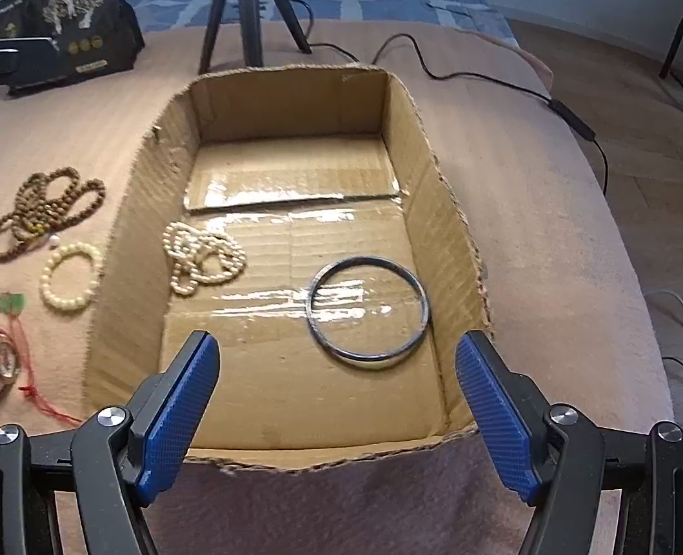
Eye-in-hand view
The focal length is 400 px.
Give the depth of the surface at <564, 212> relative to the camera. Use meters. Approximately 0.284 m
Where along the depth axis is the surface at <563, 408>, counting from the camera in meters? Approximately 0.077 m
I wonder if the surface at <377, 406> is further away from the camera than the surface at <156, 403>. Yes
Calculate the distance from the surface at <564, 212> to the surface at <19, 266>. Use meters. Approximately 0.447 m
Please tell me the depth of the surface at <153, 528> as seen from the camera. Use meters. Approximately 0.162 m
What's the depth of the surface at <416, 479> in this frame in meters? Approximately 0.182 m
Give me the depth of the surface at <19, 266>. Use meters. Approximately 0.244 m
